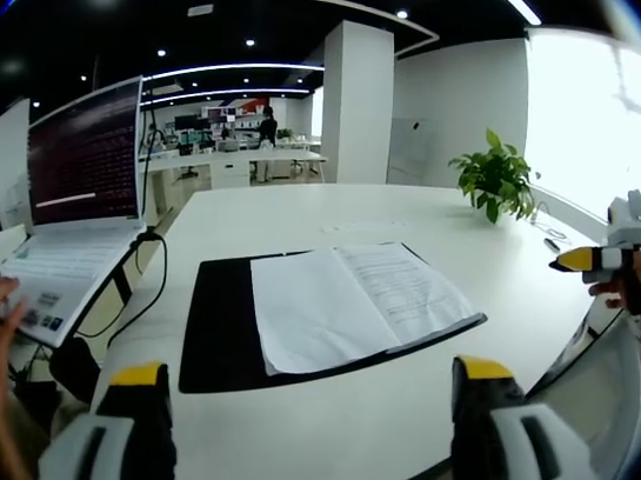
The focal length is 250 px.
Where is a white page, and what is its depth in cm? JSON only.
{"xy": [316, 319], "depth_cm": 36.0}
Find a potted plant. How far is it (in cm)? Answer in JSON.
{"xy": [494, 175], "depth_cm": 74.2}
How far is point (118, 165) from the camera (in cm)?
27.8
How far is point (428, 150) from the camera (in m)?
2.89
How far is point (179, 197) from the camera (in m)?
3.60
